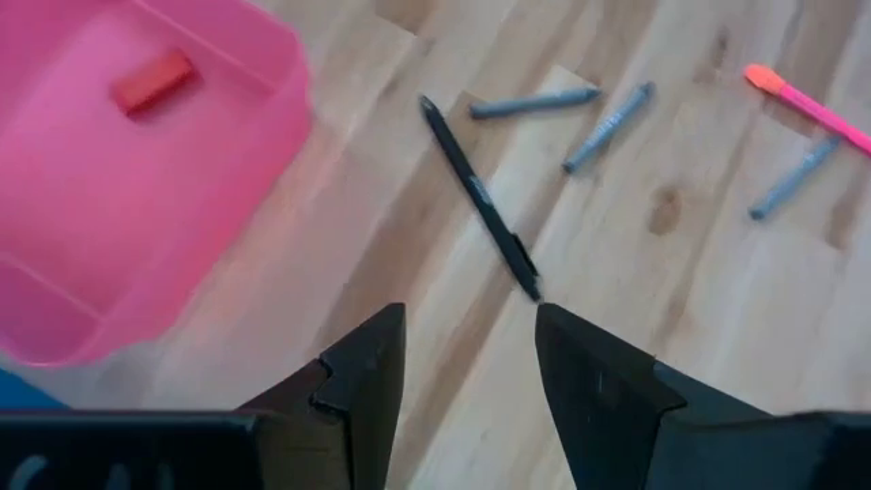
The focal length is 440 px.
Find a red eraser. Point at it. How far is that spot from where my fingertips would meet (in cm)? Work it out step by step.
Where the fingertips would meet: pixel (479, 326), depth ≈ 11.0 cm
Red eraser: pixel (154, 79), depth ≈ 26.5 cm
Ahead = object depth - fingertip depth = 26.5 - 11.0 = 15.5 cm
Right of the fingertips ≈ -18.3 cm
Down from the fingertips ≈ -12.2 cm
Straight-line distance = √(ahead² + right² + down²) = √(15.5² + (-18.3)² + (-12.2)²) = 26.9 cm
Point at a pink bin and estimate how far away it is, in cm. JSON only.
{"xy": [82, 232], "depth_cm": 25.4}
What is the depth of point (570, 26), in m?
0.302
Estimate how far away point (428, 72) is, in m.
0.289
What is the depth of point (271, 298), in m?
0.255
